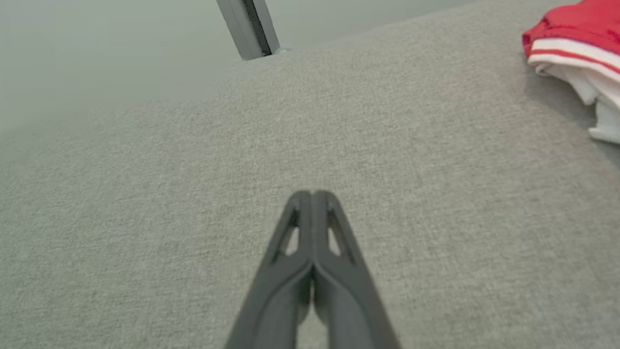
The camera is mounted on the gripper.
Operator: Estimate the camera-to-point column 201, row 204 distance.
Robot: 0.227 meters
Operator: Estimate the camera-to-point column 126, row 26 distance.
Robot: 0.650 meters
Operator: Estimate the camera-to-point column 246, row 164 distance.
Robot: 0.244 meters
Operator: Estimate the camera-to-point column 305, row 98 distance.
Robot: 0.289 meters
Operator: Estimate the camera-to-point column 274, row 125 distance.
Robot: 0.270 meters
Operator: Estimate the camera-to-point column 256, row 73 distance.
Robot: 0.359 meters
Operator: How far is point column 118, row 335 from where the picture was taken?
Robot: 0.177 meters
